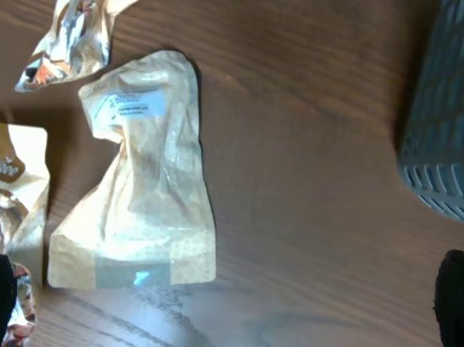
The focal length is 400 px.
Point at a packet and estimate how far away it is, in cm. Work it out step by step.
Position in the image: (132, 241)
Endpoints: (132, 62), (132, 287)
Apparent size = 287 - 62 = 225 px
Actual size ≈ 21.2 cm
Depth = focal length · actual size / apparent size = 400 · 21.2 / 225 = 37.7 cm
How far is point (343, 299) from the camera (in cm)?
37.3
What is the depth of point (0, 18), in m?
0.418
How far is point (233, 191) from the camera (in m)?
0.388
